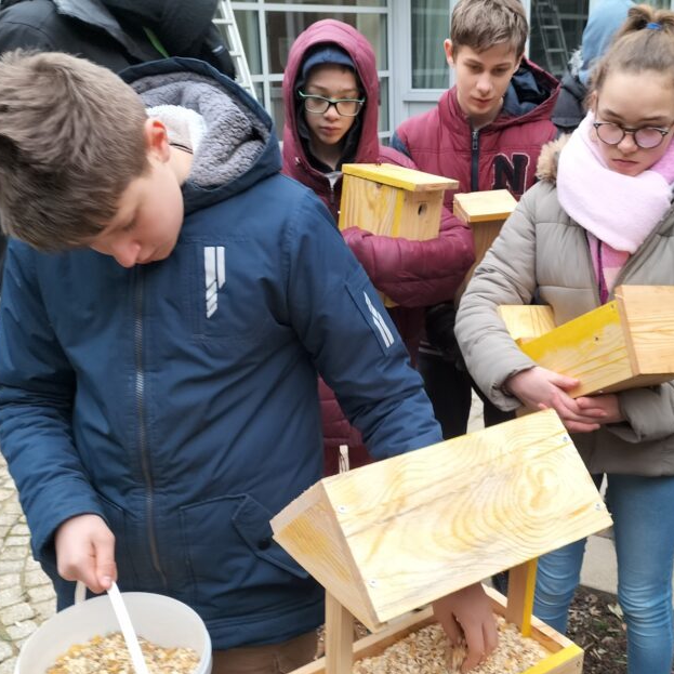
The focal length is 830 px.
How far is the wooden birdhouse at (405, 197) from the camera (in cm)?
240.6
